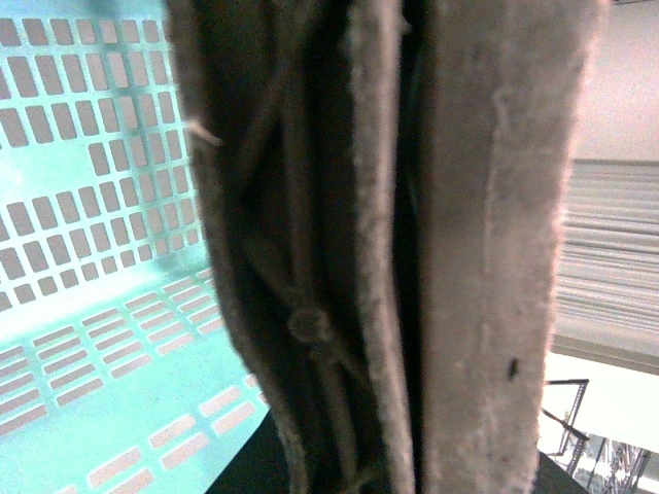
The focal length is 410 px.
Which object has the greater depth, the spot at pixel (53, 469) or the spot at pixel (108, 155)?
Answer: The spot at pixel (108, 155)
What distance separates the spot at pixel (171, 421) from the camera?
Answer: 0.229 m
The spot at pixel (85, 185) is how far from the camera?
Answer: 0.272 m
Depth to the spot at pixel (49, 402), please.
Answer: 0.238 m
Pick the farther one: the spot at pixel (103, 58) or the spot at pixel (70, 465).
Answer: The spot at pixel (103, 58)
Let me check the distance from the spot at pixel (103, 58) to the spot at pixel (70, 465).
Answer: 0.234 m
Distance between the spot at pixel (171, 421) and the spot at pixel (108, 155) please
Answer: 0.176 m
